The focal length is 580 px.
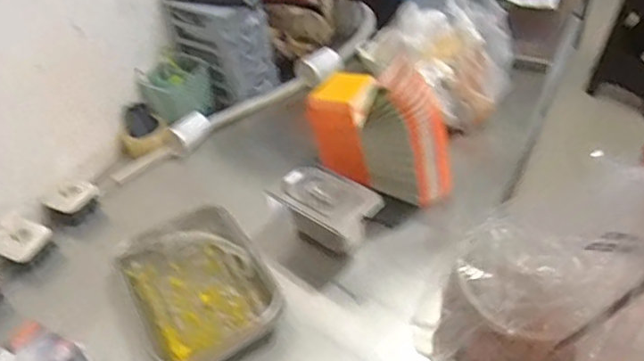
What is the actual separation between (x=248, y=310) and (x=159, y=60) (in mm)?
652

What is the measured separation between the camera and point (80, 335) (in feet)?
3.668

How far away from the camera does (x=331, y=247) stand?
103.0 cm

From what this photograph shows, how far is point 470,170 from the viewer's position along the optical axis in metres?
1.351

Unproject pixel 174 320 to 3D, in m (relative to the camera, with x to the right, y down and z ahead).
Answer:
(-0.245, 0.232, 0.967)

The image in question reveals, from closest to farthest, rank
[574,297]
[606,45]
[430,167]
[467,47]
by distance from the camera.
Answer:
[574,297] < [430,167] < [467,47] < [606,45]

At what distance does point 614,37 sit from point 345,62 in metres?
1.465

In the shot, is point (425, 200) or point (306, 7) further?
point (306, 7)

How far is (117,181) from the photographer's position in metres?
1.207

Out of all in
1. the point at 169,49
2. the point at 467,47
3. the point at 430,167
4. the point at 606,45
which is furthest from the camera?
the point at 606,45

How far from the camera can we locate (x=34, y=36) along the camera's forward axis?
104.6 cm

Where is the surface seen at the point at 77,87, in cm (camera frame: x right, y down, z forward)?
(-48.3, -18.3, 115.2)

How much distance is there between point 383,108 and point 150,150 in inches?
22.32

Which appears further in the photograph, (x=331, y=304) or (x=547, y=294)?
(x=331, y=304)

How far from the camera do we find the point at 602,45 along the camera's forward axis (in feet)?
7.644

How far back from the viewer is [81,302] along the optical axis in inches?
45.12

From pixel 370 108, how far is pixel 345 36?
0.609 meters

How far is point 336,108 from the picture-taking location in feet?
3.445

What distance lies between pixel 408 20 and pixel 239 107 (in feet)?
1.366

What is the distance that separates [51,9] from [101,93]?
0.197 m

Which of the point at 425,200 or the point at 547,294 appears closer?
the point at 547,294

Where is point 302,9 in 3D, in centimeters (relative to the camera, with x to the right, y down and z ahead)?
(-4.8, -42.7, 145.5)

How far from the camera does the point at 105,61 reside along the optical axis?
120.1 cm
